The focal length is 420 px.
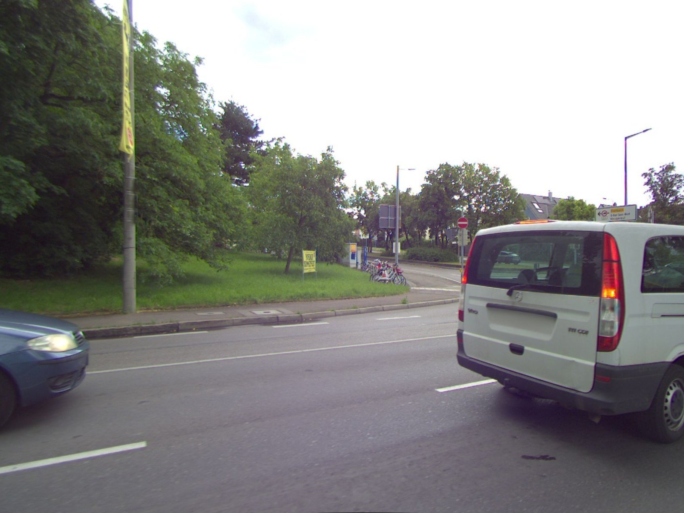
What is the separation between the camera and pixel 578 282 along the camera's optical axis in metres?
3.26

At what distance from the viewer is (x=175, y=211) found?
14.1 meters

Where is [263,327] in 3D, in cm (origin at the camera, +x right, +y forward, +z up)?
(-177, 971, -156)

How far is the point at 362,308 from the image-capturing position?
13273 mm

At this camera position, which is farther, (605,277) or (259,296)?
(259,296)

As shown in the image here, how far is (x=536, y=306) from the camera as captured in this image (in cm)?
357

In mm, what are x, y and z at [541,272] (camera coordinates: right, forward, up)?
(1813, 3728, -139)

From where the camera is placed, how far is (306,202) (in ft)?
76.8

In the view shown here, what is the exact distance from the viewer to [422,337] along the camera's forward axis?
26.9ft

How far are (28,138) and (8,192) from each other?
2.62 metres

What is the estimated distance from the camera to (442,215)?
49.4m

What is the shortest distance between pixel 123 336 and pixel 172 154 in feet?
21.2

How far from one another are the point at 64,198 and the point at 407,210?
43743mm

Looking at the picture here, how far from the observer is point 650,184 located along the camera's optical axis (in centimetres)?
4817

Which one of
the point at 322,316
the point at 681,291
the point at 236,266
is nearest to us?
the point at 681,291

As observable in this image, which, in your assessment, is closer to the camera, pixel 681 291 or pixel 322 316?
pixel 681 291

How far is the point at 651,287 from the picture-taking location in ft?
10.6

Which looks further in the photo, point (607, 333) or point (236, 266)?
point (236, 266)

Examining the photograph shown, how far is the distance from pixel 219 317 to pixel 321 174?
14.9 metres

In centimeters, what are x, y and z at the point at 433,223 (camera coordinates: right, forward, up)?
(1118, 5061, 385)

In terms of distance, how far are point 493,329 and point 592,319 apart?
0.97 metres

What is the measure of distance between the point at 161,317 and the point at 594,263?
9.35 meters

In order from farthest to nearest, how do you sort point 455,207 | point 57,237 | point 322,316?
point 455,207 → point 57,237 → point 322,316
